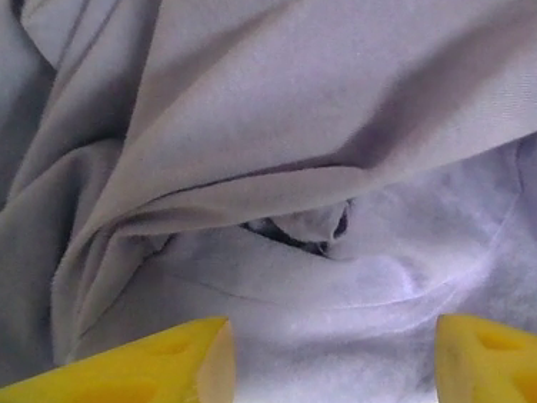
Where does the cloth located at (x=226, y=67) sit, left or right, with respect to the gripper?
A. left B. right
A

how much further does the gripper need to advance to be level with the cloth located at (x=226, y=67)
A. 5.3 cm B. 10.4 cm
A

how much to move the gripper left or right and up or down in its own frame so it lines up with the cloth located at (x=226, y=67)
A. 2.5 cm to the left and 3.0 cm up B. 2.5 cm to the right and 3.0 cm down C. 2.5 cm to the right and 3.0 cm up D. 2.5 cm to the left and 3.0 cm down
A

